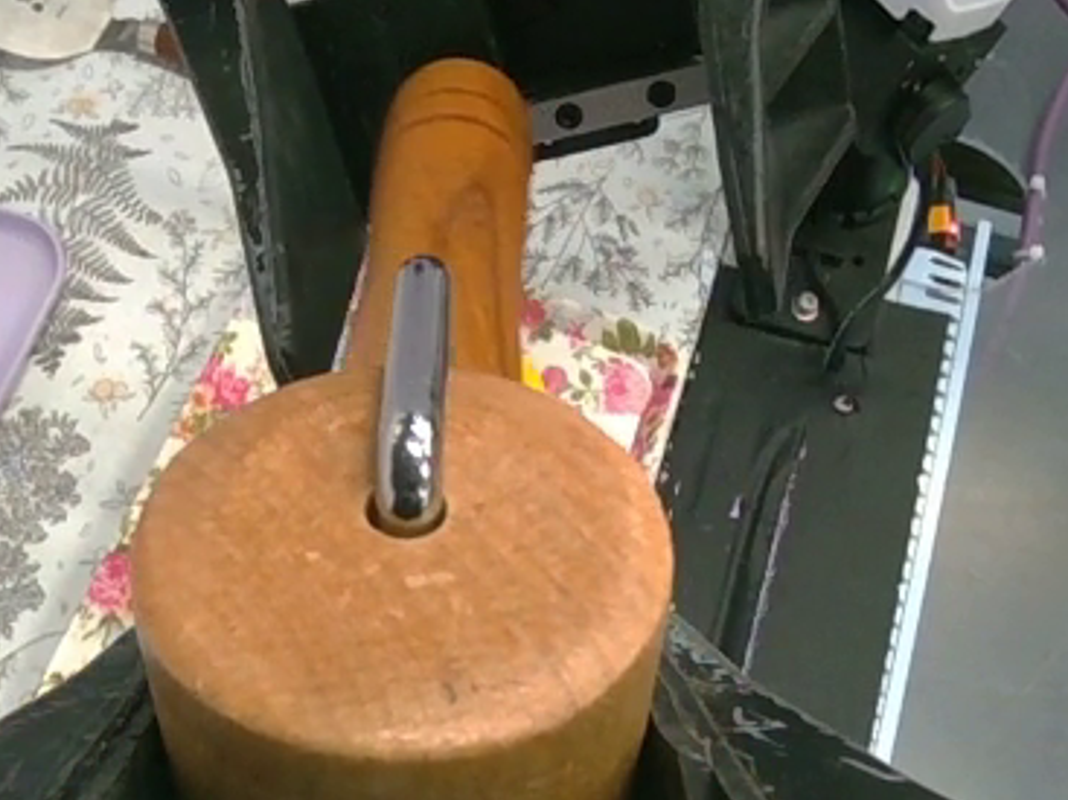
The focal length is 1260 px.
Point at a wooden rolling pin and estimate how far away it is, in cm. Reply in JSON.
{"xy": [400, 656], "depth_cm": 8.2}
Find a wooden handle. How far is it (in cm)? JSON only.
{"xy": [452, 178], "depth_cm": 20.6}
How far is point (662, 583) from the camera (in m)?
0.090
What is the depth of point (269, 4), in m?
0.238
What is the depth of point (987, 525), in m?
0.583
